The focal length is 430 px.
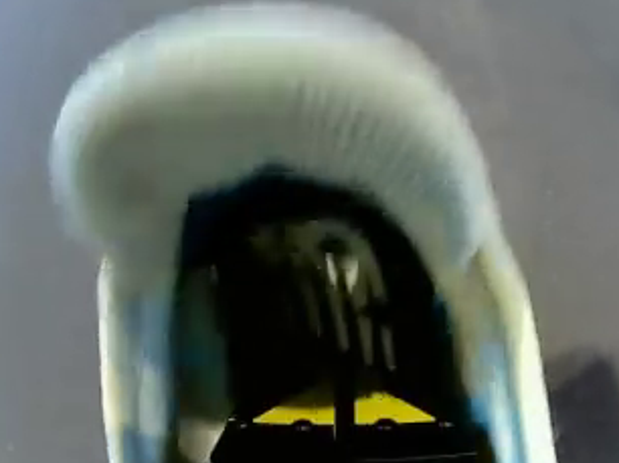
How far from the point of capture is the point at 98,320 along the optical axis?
149 mm

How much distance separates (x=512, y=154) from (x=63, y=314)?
0.191 meters

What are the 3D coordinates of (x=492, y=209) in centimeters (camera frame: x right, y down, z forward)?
(6.8, -0.8, 14.8)

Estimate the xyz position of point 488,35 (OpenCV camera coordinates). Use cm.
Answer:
(7.9, -8.8, 16.5)

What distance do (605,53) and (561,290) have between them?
4.86 inches

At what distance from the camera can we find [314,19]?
6.68 inches

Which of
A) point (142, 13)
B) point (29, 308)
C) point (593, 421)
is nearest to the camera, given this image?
point (593, 421)

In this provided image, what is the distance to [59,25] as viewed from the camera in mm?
180

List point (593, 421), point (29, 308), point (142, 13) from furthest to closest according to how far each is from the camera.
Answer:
1. point (142, 13)
2. point (29, 308)
3. point (593, 421)

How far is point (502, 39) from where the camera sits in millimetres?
164

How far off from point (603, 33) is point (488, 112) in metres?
0.094

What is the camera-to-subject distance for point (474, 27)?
0.544ft

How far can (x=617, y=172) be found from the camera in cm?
14.9

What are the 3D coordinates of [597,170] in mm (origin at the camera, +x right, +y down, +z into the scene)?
(121, -25, 150)

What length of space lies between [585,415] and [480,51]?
15.9 centimetres

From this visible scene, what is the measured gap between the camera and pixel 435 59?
163mm

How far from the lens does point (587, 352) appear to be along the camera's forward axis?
0.447 ft

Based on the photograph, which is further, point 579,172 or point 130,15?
point 130,15

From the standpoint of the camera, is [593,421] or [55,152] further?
[55,152]

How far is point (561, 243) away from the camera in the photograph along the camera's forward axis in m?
0.145

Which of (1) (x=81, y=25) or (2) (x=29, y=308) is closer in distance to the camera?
(2) (x=29, y=308)

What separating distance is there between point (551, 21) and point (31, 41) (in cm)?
27.1

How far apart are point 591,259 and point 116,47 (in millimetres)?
228
